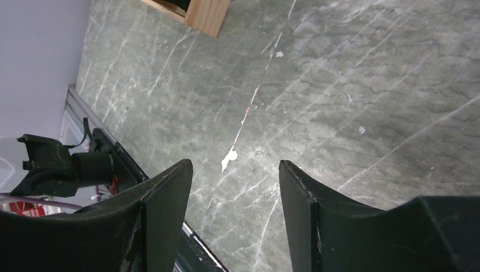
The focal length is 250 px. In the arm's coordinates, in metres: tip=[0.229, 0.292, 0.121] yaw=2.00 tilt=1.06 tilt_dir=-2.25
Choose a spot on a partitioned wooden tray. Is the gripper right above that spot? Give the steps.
Partitioned wooden tray: pixel (204, 16)
Where the gripper would land: (310, 157)
Error right in the picture ≈ -0.111 m
Error up in the picture ≈ 0.157 m
Picture right, in the arm's axes = (cos(yaw), sin(yaw)) = (cos(2.00), sin(2.00)) = (-0.416, 0.909)
Picture up, in the arm's axes = (-sin(yaw), cos(yaw)) = (-0.909, -0.416)
Move = error right × picture right + error up × picture up = -0.111 × (-0.416, 0.909) + 0.157 × (-0.909, -0.416) = (-0.097, -0.166) m
Target = tip + move = (0.229, 0.292) + (-0.097, -0.166) = (0.132, 0.126) m
Length of the move = √((-0.097)² + (-0.166)²) = 0.192 m
Lined up (within 0.02 m)? 0.192 ≥ 0.02, so no
